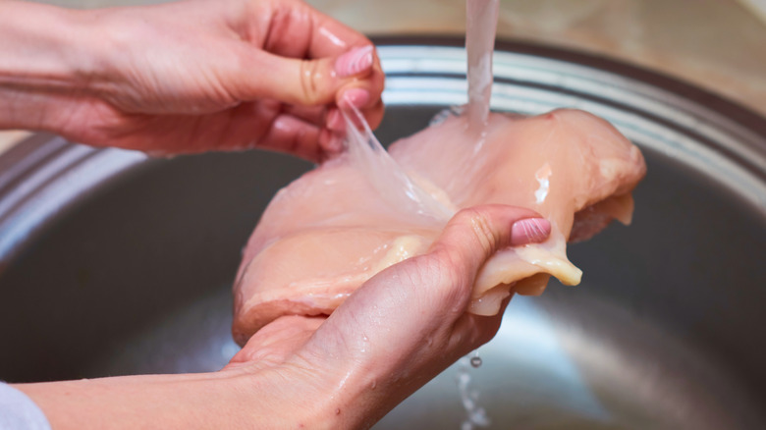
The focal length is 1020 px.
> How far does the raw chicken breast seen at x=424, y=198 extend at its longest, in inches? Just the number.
7.3
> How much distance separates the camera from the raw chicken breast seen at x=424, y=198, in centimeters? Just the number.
47.4
